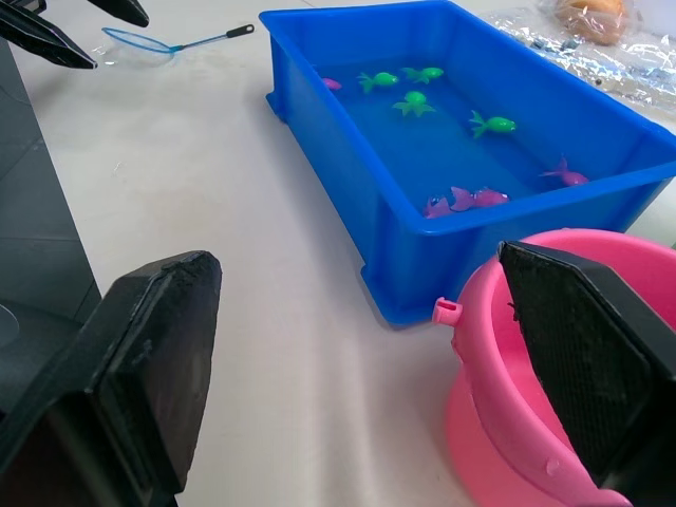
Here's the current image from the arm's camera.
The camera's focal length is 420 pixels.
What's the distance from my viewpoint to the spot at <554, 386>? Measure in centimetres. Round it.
8 cm
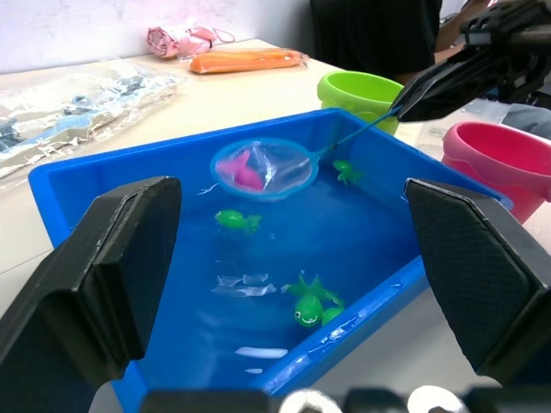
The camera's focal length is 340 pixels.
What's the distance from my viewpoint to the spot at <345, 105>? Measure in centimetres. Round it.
35 cm
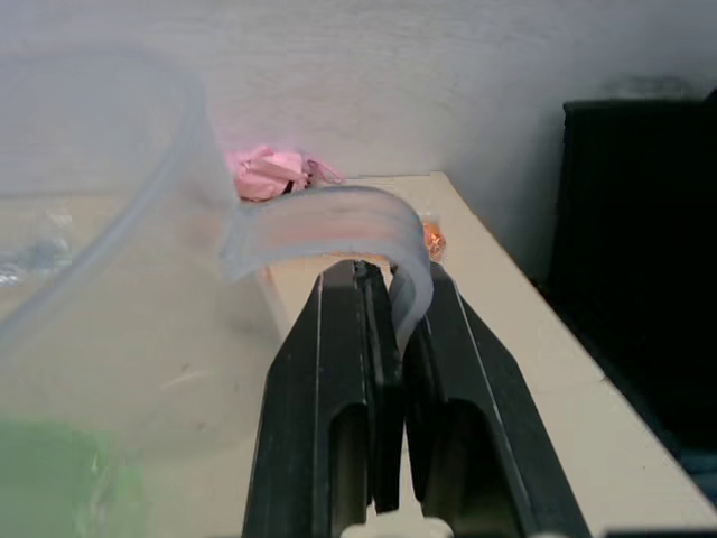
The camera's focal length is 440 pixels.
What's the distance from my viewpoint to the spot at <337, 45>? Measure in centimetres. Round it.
58 cm
